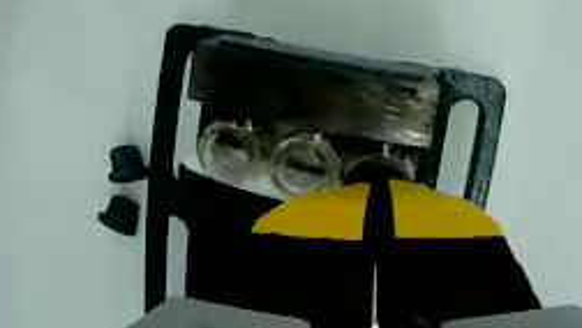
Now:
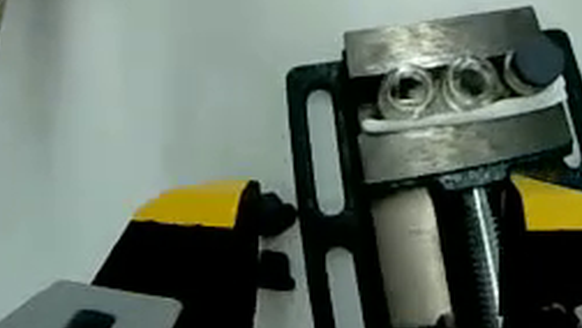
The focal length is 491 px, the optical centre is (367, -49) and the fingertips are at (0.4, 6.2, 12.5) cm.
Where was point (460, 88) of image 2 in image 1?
[293, 169]
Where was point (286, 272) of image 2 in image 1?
[135, 220]
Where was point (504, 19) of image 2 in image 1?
[385, 88]
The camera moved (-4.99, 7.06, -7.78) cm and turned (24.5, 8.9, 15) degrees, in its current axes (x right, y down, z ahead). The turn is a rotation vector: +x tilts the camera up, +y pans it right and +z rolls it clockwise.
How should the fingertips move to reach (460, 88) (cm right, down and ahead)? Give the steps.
In image 1: (293, 169)
Lens distortion: noticeable, but triangulation still works here
Without the rotation = (293, 169) rotated by (-24.5, -8.9, -15) degrees = (288, 551)
Parallax in y = 551 - 88 = 463 px
Pixels from centre = 551 - (-49) = 600 px
Depth = (focal length × move down - pixels from centre × move ahead) / parallax = (491 × 7.06 - 600 × (-7.78)) / 463 = (3466.46 - (-4668)) / 463 = 8134.46 / 463 = 17.6 cm
Right of the camera ≈ 3.5 cm
Down from the camera ≈ 5.1 cm
Offset = (right, down, depth) - fingertips = (3.5, 5.1, 17.6) - (0.4, 6.2, 12.5) = (3.1, -1.1, 5.1) cm
Would the fingertips close on that exact spot? no
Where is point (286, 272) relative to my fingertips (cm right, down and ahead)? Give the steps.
In image 1: (135, 220)
Lens distortion: too large to triangulate
Estimated depth ≈ 16.6 cm
Right of the camera ≈ -3.3 cm
Down from the camera ≈ 13.0 cm
Offset = (right, down, depth) - fingertips = (-3.3, 13.0, 16.6) - (0.4, 6.2, 12.5) = (-3.7, 6.8, 4.1) cm
Would the fingertips close on that exact spot? no
